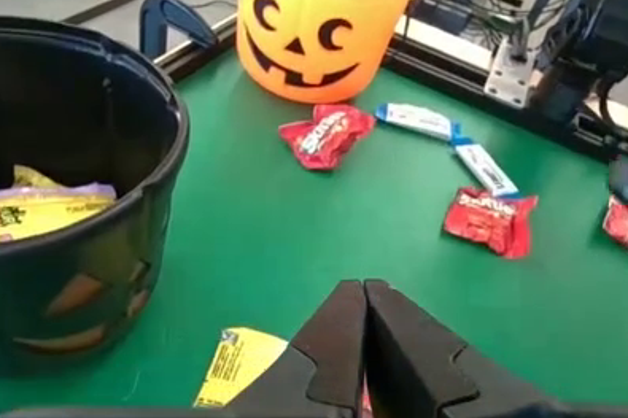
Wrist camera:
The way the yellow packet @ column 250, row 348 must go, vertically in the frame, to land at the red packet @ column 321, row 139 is up.
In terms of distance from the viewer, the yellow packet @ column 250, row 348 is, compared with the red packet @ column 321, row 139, closer.
